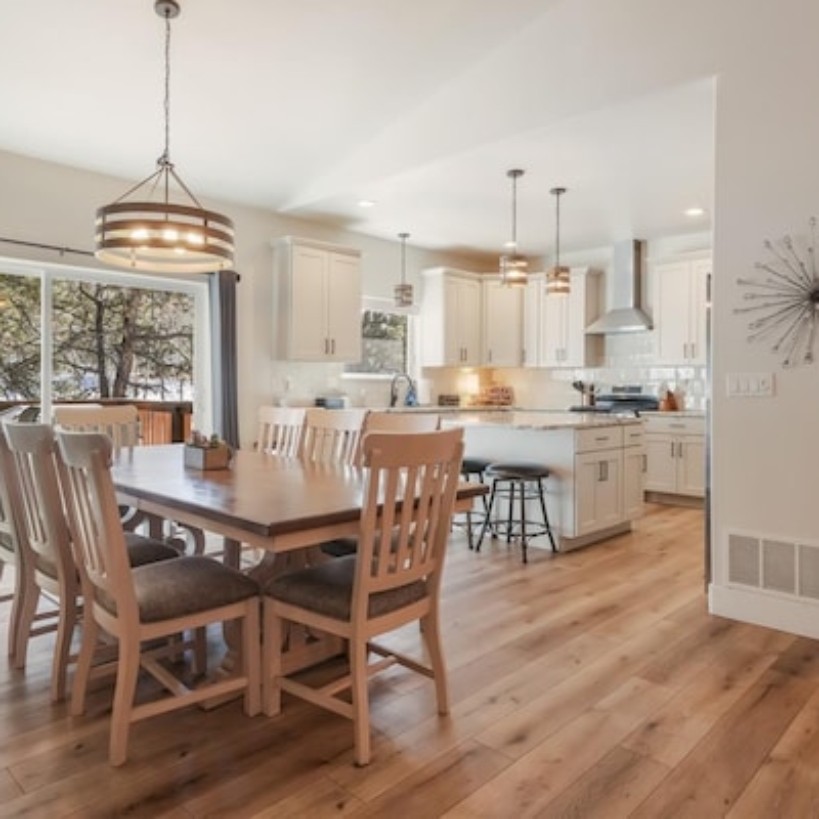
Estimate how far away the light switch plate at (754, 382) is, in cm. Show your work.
Edge pixels: (725, 384), (775, 384)
Actual span ≈ 23.8 cm
Span in pixels = 775 - 725 = 50 px
Focal length ≈ 670 px
Depth = focal length · actual span / span in pixels = 670 · 23.8 / 50 = 318.9 cm
